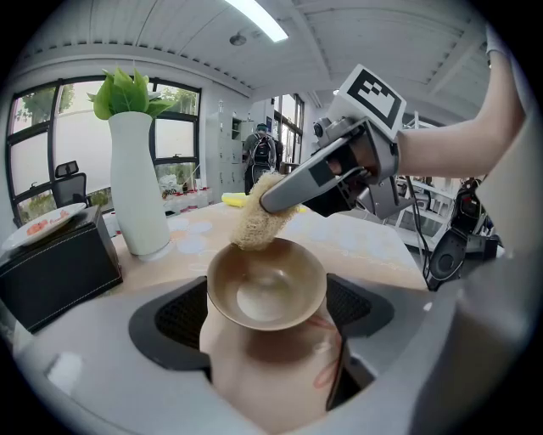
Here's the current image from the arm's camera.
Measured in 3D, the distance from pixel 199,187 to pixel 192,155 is seventy centimetres.
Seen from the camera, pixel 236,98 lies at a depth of two hundred thirty-five centimetres.
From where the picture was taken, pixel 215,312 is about eleven centimetres away.
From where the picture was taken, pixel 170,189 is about one hundred ninety-three centimetres away.
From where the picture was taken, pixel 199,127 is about two hundred thirteen centimetres away.
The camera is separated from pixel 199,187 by two hundred thirty-two centimetres.
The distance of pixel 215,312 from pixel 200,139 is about two hundred ninety-six centimetres.
